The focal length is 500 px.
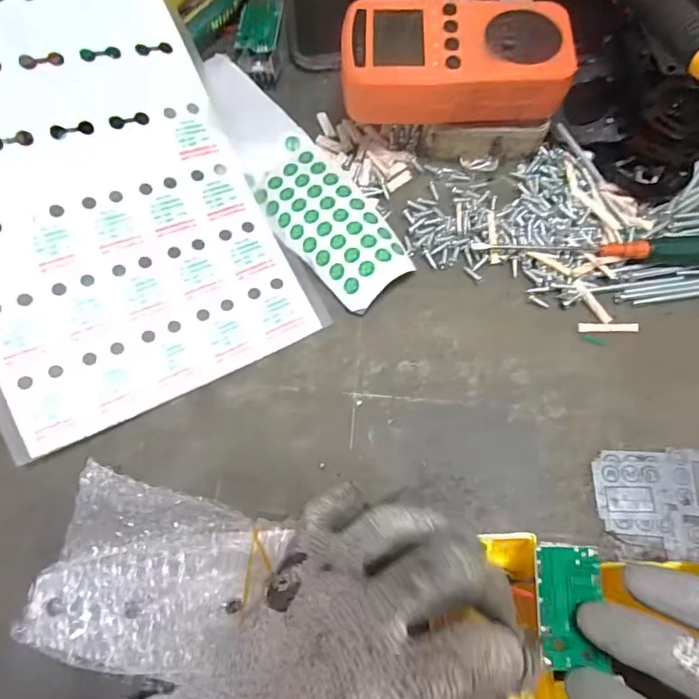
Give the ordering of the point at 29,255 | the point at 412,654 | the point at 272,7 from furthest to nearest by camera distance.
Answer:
the point at 272,7 > the point at 29,255 > the point at 412,654

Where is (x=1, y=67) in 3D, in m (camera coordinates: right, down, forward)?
(-0.190, -0.154, 0.273)

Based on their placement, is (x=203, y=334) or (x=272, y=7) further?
(x=272, y=7)

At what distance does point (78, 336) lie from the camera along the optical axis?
0.270m

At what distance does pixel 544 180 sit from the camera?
32.3 centimetres

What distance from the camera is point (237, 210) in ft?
1.022

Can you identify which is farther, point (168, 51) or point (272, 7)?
point (272, 7)

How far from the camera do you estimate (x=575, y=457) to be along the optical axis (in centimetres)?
26.9

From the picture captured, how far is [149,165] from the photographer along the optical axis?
0.982ft

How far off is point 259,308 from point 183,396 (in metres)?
0.066

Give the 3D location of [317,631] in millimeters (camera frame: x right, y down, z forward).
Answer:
(-10, 92, 163)

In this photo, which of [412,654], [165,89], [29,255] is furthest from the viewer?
[165,89]

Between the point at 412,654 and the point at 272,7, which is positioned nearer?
the point at 412,654

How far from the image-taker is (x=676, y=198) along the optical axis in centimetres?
30.7

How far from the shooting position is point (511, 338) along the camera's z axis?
11.48 inches

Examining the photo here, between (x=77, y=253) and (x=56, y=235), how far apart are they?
0.046ft

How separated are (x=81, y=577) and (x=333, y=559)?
133 millimetres

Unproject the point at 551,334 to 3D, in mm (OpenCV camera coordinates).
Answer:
(118, -9, 292)

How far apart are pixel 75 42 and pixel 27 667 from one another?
1.094 feet

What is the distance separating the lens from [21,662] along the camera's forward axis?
23.4 cm

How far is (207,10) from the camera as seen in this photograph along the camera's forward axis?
0.354 m

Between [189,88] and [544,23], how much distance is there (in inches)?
8.42

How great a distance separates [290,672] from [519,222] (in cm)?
26.8
